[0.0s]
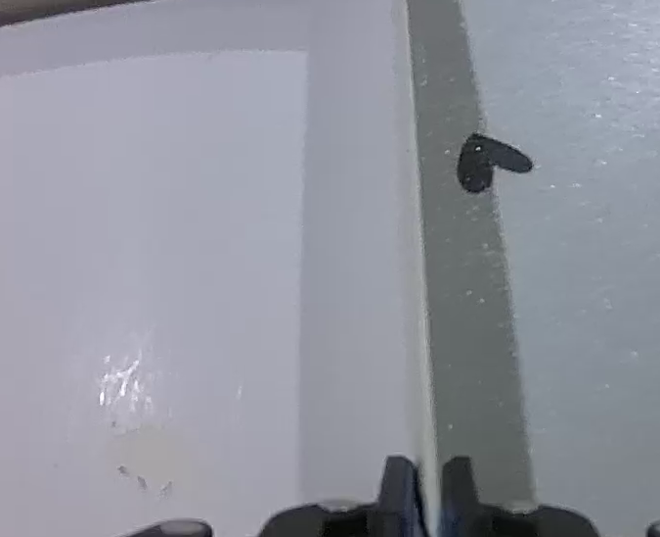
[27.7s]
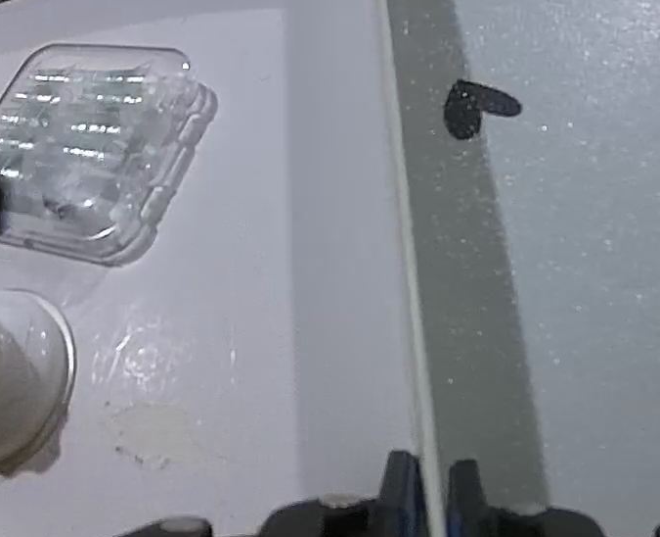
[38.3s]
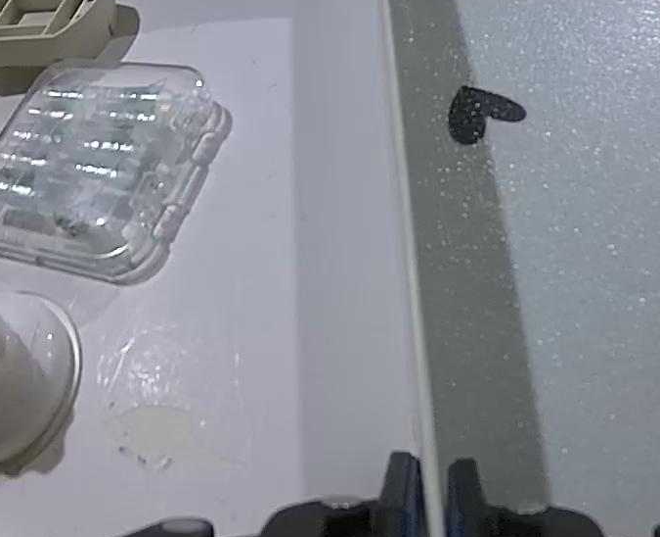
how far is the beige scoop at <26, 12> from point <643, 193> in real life Around 0.247 m.
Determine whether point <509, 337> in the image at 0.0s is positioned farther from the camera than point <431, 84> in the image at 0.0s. Nope.
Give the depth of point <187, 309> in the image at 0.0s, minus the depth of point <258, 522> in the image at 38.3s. 0.043 m.
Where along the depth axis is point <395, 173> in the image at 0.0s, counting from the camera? Around 0.227 m.
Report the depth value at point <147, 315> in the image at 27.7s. Around 0.198 m.
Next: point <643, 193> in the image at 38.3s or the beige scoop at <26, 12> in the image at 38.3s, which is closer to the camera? Point <643, 193> in the image at 38.3s.
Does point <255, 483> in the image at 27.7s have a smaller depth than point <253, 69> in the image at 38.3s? Yep.
